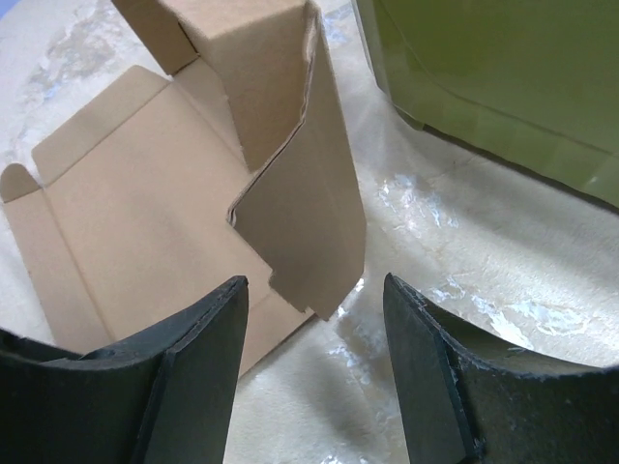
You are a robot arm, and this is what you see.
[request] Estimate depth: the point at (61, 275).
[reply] 25.9cm
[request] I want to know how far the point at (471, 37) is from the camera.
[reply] 12.6cm
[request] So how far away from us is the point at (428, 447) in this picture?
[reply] 8.8cm
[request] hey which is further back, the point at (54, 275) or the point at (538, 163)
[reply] the point at (54, 275)
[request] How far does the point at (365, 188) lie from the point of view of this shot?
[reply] 22.2cm
